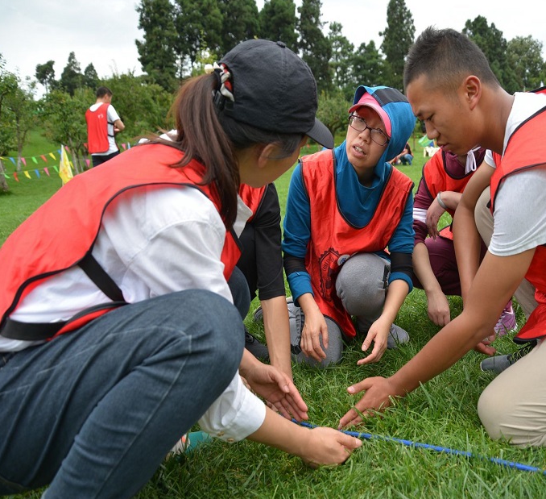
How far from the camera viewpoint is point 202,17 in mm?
43937

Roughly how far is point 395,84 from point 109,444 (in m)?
49.6

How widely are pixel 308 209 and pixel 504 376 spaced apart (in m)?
1.14

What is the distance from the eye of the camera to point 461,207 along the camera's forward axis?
2498mm

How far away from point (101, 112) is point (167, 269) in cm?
849

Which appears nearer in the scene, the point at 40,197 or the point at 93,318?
the point at 93,318

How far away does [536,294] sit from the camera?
2005 millimetres

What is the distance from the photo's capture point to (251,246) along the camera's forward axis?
7.82ft

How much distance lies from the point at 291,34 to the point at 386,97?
49575 millimetres

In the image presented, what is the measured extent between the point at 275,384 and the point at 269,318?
1.29 feet

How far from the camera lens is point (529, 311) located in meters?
2.30

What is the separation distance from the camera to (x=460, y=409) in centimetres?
186

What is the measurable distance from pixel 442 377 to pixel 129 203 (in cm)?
150

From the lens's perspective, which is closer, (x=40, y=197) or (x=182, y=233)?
(x=182, y=233)

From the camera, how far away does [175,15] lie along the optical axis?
45084mm

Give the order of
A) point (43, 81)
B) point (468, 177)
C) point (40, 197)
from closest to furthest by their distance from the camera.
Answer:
point (468, 177) < point (40, 197) < point (43, 81)

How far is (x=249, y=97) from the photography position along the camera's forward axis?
133cm

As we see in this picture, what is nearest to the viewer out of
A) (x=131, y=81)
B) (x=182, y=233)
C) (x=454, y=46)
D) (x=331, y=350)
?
(x=182, y=233)

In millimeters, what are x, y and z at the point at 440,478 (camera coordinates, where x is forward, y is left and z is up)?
(1468, -470, -640)

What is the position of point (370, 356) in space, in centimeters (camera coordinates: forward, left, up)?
(203, -38, -41)

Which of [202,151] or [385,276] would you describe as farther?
[385,276]

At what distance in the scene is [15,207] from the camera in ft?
37.9

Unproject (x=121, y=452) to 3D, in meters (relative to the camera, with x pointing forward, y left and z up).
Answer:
(1.11, 0.32, -0.43)
